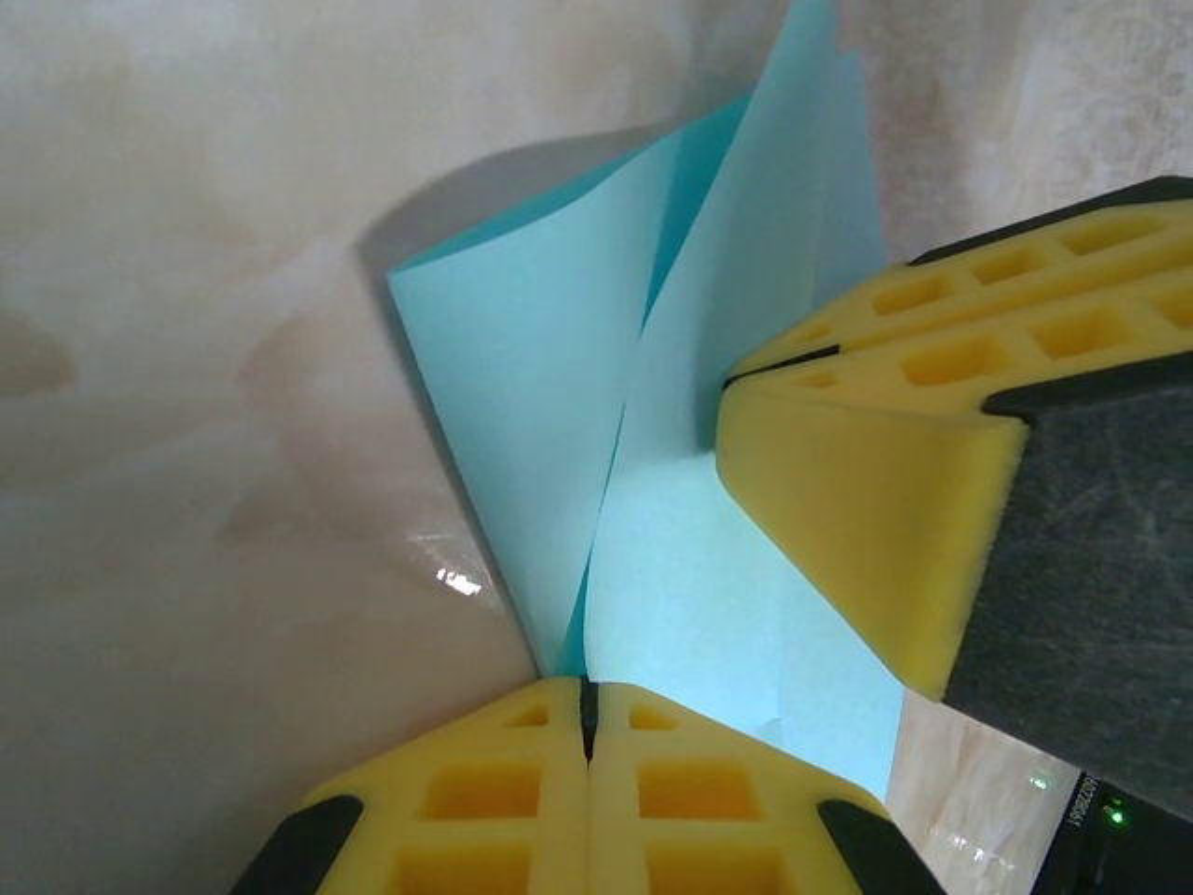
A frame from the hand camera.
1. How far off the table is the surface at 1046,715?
Around 1.9 in.
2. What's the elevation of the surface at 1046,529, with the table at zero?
Around 1.9 in.
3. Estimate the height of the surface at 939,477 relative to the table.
Around 1.5 in.
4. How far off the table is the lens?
Around 2.5 in.
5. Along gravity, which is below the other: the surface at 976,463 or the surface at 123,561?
The surface at 123,561.
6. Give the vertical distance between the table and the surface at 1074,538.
Around 1.9 in.
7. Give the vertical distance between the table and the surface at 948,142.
Around 0.0 in.
